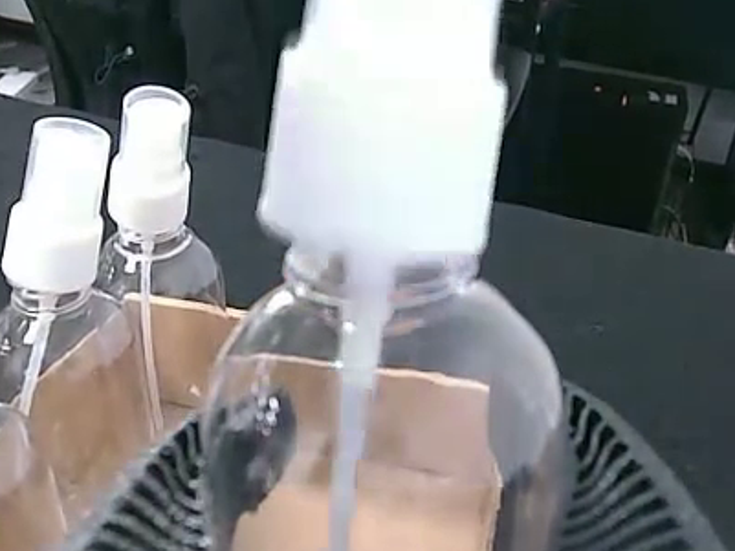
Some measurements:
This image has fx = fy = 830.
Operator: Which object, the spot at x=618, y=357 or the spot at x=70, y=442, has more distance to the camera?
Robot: the spot at x=618, y=357
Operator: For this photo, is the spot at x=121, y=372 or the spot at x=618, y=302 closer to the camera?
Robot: the spot at x=121, y=372
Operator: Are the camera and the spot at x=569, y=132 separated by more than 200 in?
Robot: no
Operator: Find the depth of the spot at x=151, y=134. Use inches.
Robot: about 8.9 in
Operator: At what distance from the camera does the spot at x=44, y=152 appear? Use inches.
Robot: about 8.1 in
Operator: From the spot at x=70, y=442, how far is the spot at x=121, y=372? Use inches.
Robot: about 0.9 in
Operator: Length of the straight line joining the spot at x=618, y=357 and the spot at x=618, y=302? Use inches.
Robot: about 1.6 in
